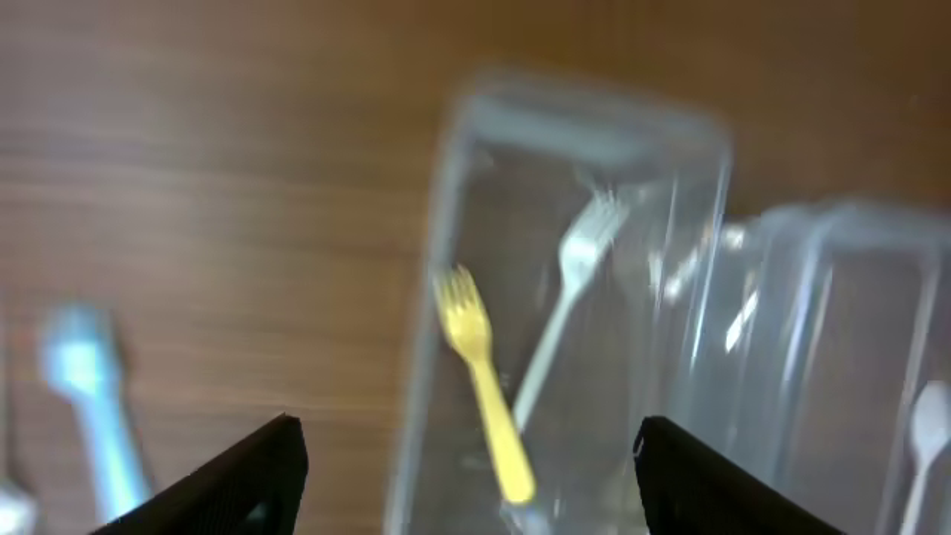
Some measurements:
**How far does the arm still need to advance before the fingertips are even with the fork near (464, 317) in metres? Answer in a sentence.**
I'd say 0.192 m.

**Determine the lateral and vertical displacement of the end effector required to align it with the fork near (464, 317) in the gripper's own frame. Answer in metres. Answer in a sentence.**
You'd move 0.008 m left and 0.091 m down.

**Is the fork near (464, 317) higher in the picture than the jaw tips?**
Yes.

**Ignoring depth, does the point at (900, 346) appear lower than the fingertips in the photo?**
No.

